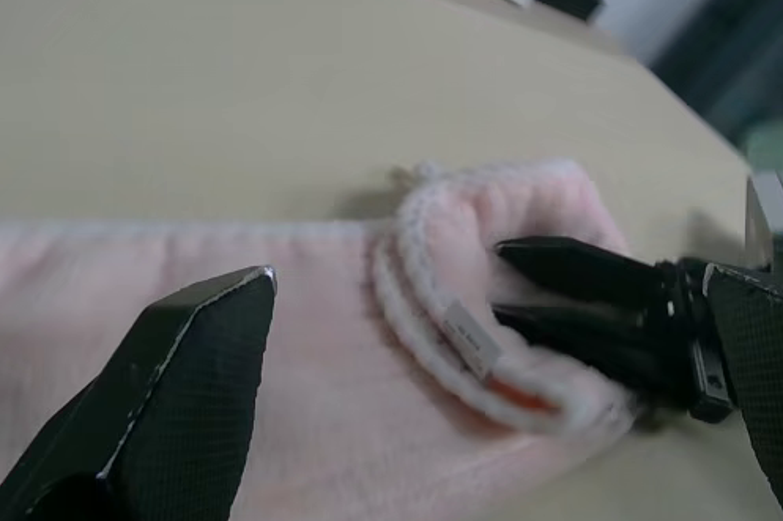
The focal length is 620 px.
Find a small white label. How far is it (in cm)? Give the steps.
Pixel: (478, 348)
Edges: (446, 315), (493, 366)
Apparent size = √((493 − 446)² + (366 − 315)²) = 69 px
True size ≈ 2.3 cm
Depth = focal length × true size ÷ apparent size = 620 × 2.3 ÷ 69 = 20.7 cm
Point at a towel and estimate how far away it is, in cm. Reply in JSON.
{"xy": [388, 444], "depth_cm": 18.1}
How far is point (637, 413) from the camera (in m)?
0.25
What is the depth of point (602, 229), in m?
0.31
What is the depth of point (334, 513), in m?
0.16
